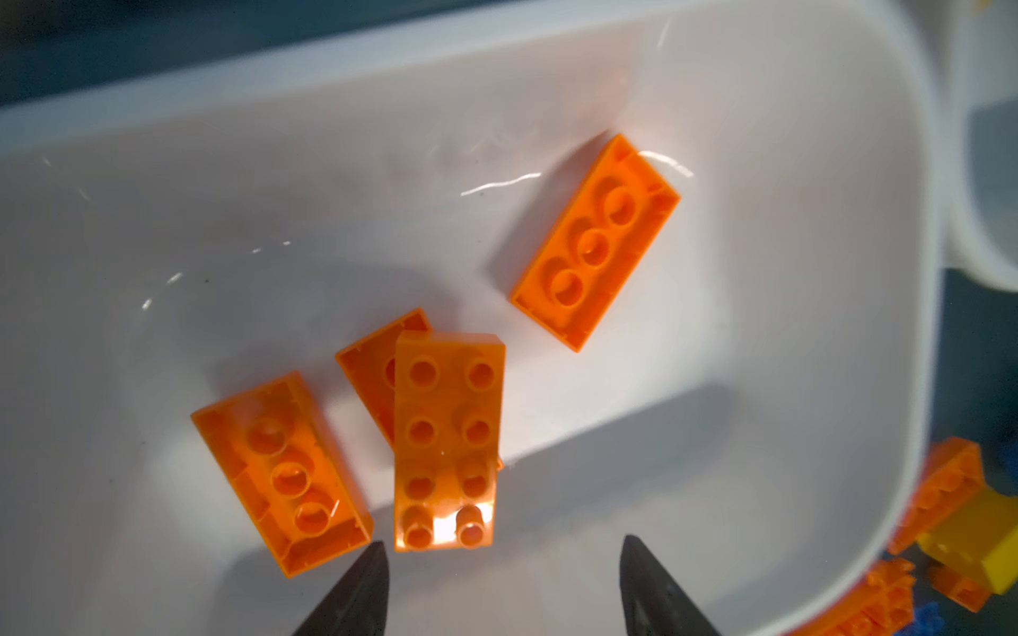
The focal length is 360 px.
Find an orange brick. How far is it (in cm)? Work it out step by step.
Pixel: (263, 431)
Endpoints: (244, 392), (328, 560)
Size in pixels = √((328 − 244)² + (560 − 392)²) = 188 px
Actual size ≈ 6.3 cm
Depth = focal length × actual size / size in pixels = 360 × 6.3 / 188 = 12.1 cm
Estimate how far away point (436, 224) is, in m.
0.126
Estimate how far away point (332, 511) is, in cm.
13.0
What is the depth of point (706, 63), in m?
0.089
